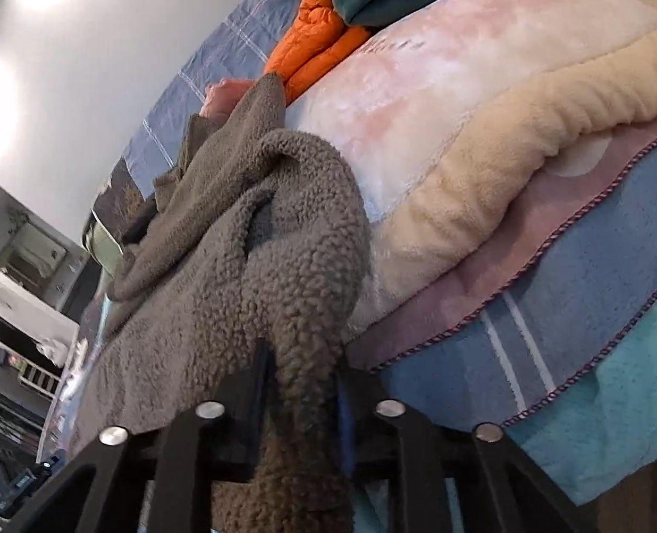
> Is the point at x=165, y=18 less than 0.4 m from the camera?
no
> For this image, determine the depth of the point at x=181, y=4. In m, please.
About 0.999 m.
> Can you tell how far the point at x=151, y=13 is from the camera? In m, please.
The point at x=151, y=13 sits about 0.996 m away.
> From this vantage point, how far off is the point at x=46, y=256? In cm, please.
Close to 301.8 cm.
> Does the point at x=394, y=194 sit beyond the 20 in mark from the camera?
no
